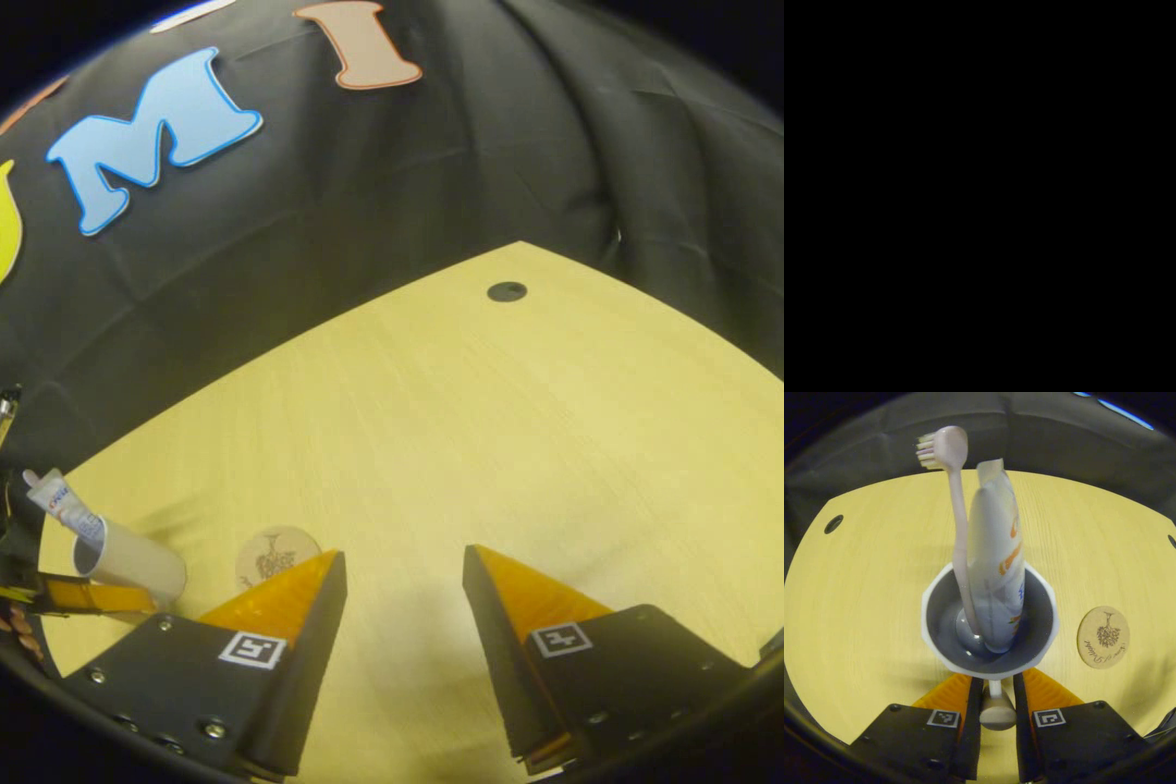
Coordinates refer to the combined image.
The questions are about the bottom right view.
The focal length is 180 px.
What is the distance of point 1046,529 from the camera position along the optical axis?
26.2 cm

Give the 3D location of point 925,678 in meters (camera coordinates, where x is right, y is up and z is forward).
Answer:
(-0.067, -0.120, 0.174)

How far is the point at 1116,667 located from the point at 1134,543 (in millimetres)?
293

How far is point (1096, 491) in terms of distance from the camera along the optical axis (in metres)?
0.307

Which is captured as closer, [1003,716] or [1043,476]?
[1003,716]

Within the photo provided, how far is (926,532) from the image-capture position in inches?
9.80

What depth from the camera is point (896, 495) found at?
28.9 centimetres

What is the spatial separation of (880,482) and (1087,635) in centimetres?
57.4

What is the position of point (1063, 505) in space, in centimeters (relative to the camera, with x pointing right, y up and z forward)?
(16.2, 18.9, 28.3)

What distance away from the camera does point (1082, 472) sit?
34.0 cm

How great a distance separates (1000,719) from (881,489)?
49.1 cm

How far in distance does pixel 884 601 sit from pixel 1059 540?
284 millimetres

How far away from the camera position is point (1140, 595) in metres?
0.211

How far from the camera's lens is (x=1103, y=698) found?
0.511 feet

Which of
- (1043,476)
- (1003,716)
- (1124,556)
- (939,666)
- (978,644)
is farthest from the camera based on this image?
(1043,476)

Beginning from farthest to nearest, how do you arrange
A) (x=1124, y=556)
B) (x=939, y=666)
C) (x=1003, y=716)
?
1. (x=1124, y=556)
2. (x=939, y=666)
3. (x=1003, y=716)

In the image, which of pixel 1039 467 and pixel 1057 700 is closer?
pixel 1057 700

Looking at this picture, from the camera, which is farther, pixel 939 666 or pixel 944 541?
pixel 944 541

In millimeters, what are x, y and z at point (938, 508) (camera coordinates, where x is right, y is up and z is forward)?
(-75, 156, 269)

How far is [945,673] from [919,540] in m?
0.210

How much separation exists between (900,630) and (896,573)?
0.288ft

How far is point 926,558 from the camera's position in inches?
9.15

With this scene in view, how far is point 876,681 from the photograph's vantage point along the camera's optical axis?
0.547 ft
